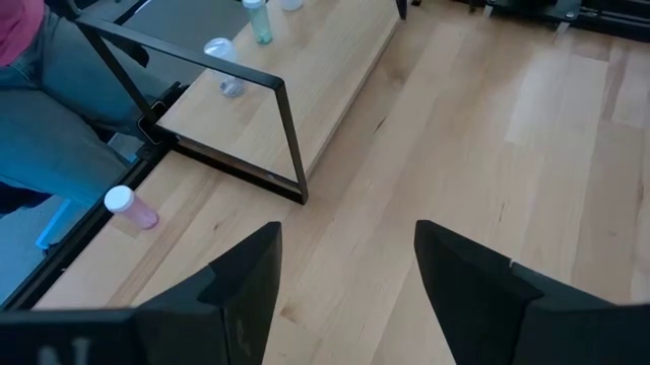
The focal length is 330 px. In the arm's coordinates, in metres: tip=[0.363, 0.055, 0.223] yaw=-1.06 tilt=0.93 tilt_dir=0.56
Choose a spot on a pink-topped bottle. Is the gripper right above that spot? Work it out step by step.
Pink-topped bottle: at (123, 202)
Going straight down, the gripper lands at: (356, 334)
Offset right in the picture: about -0.225 m
Offset up in the picture: about 0.114 m
Picture right, in the arm's axes = (cos(yaw), sin(yaw)) = (cos(-1.06), sin(-1.06)) = (0.489, -0.872)
Picture up, in the arm's axes = (-sin(yaw), cos(yaw)) = (0.872, 0.489)
Move = offset right * picture right + offset up * picture up = -0.225 * (0.489, -0.872) + 0.114 * (0.872, 0.489) = (-0.011, 0.252) m
New position = tip + move = (0.363, 0.055) + (-0.011, 0.252) = (0.352, 0.307) m
Length of the move = sqrt((-0.011)^2 + 0.252^2) = 0.252 m
Lined up (within 0.02 m)? 0.252 >= 0.02, so no
